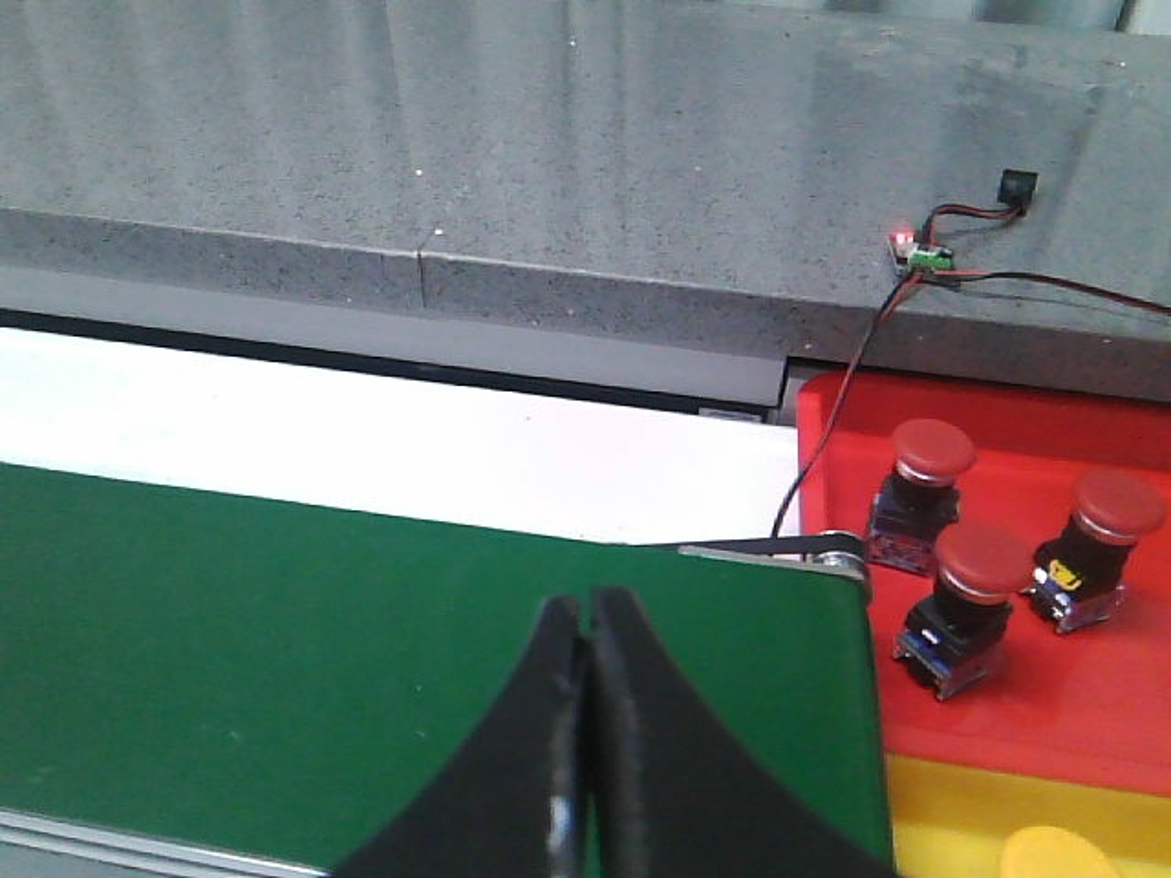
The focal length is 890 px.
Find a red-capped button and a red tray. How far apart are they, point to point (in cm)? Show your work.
Red-capped button: pixel (934, 449), depth ≈ 41.9 cm
Red tray: pixel (1074, 708), depth ≈ 39.8 cm
Gap in the image plane ≈ 12.6 cm
Depth gap = 41.9 - 39.8 = 2.1 cm
Total distance = sqrt(gap in the image plane^2 + depth gap^2) = sqrt(12.6^2 + 2.1^2) = 12.8 cm
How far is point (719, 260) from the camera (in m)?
0.52
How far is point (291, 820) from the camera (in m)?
0.29
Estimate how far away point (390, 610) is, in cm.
35.0
